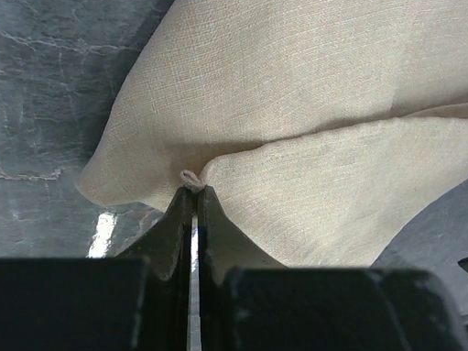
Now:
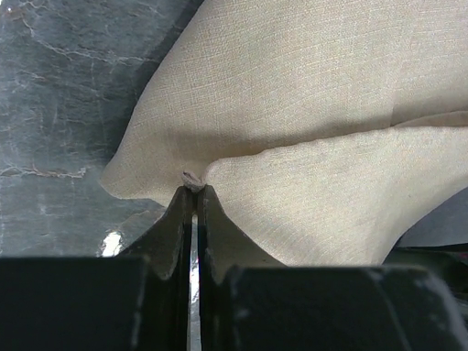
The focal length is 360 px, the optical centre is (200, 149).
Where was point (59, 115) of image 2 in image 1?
[26, 112]
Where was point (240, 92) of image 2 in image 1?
[229, 81]
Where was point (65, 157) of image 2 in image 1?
[36, 158]
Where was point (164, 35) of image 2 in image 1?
[141, 19]
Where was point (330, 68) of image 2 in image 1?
[328, 52]
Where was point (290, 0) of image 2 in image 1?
out of view
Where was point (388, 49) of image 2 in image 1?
[391, 30]
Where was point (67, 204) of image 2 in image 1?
[42, 208]
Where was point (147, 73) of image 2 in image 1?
[124, 63]
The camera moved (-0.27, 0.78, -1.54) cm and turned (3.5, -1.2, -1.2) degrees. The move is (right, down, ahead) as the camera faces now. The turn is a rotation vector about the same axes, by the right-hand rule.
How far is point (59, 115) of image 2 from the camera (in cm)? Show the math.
Match in image 1: (26, 112)
Lens distortion: small
Corrected for the turn = (26, 112) rotated by (-3.5, 1.2, 1.2) degrees = (37, 131)
Parallax in x = 37 - 59 = -22 px
Pixels from centre = 37 - 200 = -163 px
Depth = (focal length * move right - pixels from centre * move ahead) / parallax = (360 * (-0.27) - (-163) * (-1.54)) / (-22) = (-97.2 - 251.02) / (-22) = -348.22 / (-22) = 15.8 cm
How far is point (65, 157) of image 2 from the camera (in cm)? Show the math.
Match in image 1: (36, 158)
Lens distortion: small
Corrected for the turn = (36, 158) rotated by (-3.5, 1.2, 1.2) degrees = (44, 177)
Parallax in x = 44 - 65 = -21 px
Pixels from centre = 44 - 200 = -156 px
Depth = (focal length * move right - pixels from centre * move ahead) / parallax = (360 * (-0.27) - (-156) * (-1.54)) / (-21) = (-97.2 - 240.24) / (-21) = -337.44 / (-21) = 16.1 cm
